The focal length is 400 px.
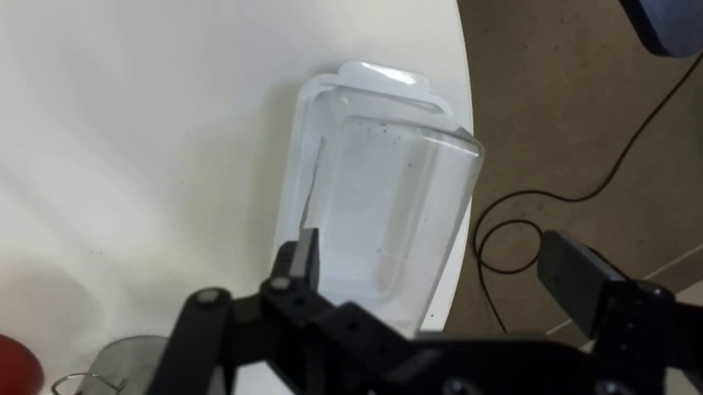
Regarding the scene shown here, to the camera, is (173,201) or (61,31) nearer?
(61,31)

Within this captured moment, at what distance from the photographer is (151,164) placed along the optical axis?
0.889 feet

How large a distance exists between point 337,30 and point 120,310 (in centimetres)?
25.9

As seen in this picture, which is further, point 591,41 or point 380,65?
point 591,41

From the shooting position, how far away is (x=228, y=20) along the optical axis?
245 mm

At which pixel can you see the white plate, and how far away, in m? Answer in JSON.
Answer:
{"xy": [379, 78], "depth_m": 0.255}

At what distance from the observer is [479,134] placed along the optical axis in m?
1.077

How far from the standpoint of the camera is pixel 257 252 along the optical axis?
305 mm

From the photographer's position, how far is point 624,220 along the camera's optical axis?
125.4 centimetres

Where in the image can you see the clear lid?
(379,202)

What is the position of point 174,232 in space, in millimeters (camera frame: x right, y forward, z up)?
(-128, 291, -25)

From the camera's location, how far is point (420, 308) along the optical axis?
312 millimetres

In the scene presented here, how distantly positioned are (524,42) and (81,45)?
1.008 metres

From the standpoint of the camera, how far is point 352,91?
253 millimetres

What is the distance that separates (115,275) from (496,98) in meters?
0.981

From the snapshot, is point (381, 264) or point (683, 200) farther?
point (683, 200)

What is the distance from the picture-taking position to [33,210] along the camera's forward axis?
0.893 ft

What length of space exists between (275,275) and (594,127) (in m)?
1.234

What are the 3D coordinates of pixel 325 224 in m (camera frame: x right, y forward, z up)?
(-0.020, 0.296, -0.019)
